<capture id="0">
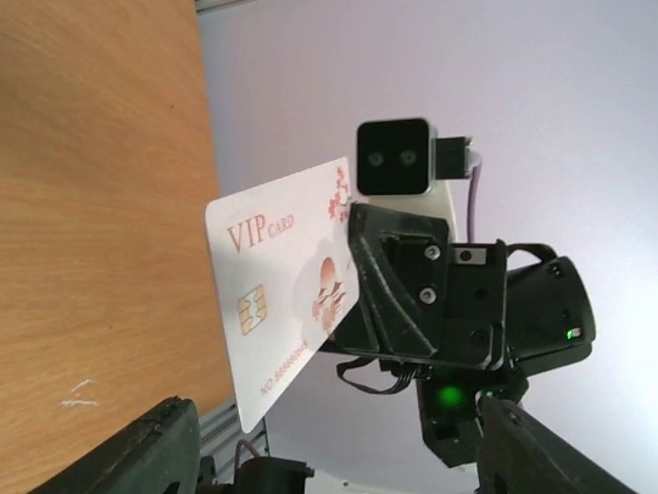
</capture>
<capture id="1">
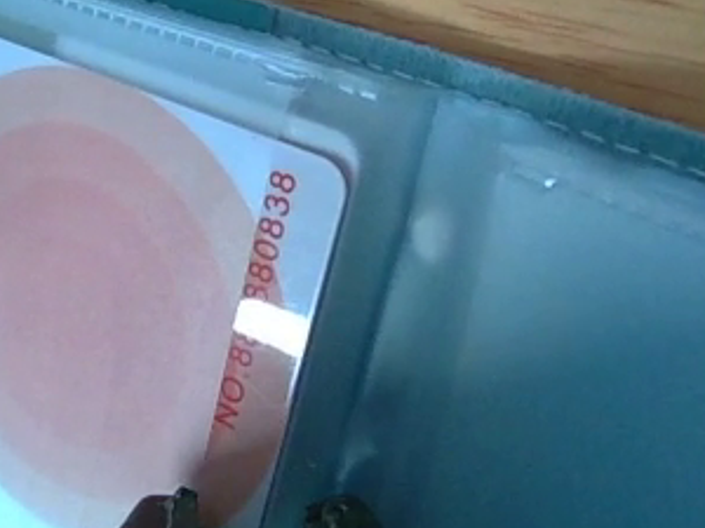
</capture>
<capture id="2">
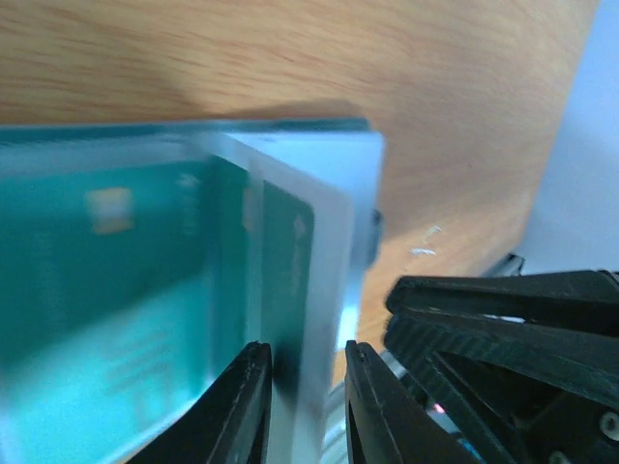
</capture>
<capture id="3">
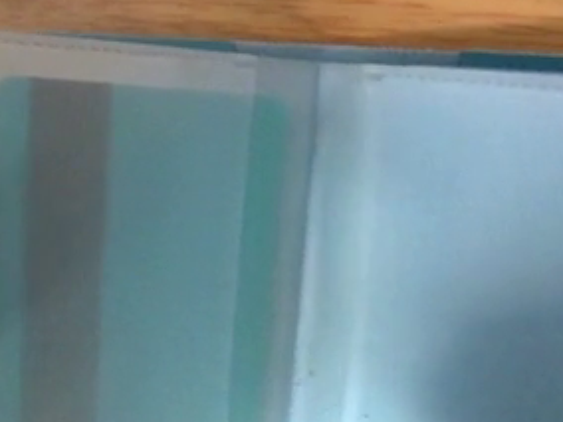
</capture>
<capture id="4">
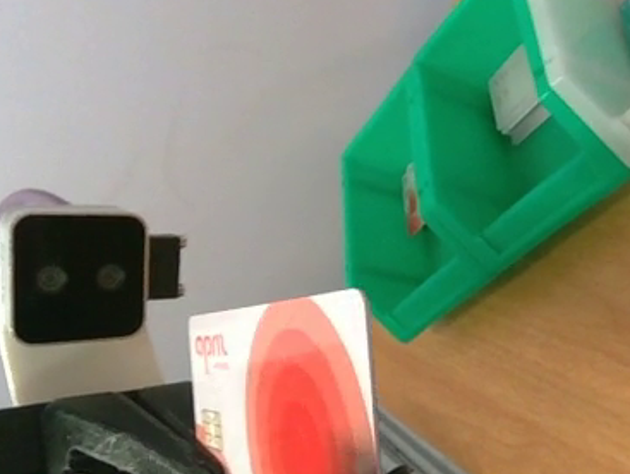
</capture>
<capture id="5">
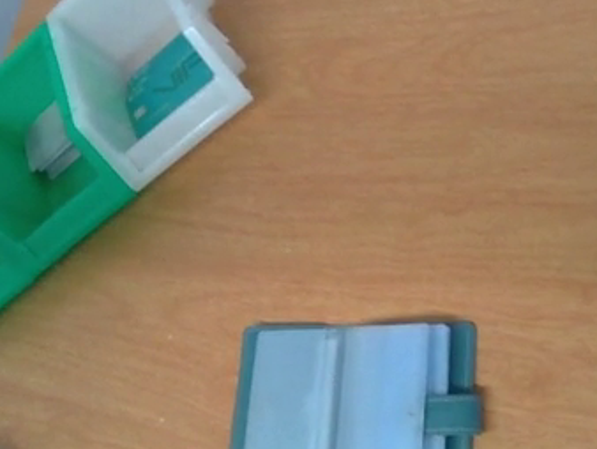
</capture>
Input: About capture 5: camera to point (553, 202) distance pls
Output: 0.394 m
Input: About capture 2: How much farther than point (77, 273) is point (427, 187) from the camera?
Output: 0.157 m
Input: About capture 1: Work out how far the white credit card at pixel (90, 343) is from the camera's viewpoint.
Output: 0.099 m
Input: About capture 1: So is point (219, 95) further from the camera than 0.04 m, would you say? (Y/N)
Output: Y
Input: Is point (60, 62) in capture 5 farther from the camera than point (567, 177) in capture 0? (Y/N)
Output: N
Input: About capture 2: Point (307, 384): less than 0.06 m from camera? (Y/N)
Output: N
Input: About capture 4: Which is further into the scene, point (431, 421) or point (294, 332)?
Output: point (431, 421)
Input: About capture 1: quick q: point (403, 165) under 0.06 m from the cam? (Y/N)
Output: N
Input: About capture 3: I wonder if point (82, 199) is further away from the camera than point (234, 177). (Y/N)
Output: N
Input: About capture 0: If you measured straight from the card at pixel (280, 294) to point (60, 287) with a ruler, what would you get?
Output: 0.361 m
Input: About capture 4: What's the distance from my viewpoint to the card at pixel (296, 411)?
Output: 0.115 m
